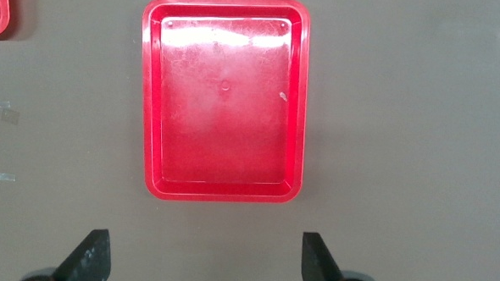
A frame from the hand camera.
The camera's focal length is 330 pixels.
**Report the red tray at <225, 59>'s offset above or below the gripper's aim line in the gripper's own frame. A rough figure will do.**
up 12 centimeters

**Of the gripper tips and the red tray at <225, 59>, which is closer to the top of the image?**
the red tray at <225, 59>

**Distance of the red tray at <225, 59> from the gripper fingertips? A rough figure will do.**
42 centimeters

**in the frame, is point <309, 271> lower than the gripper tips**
yes

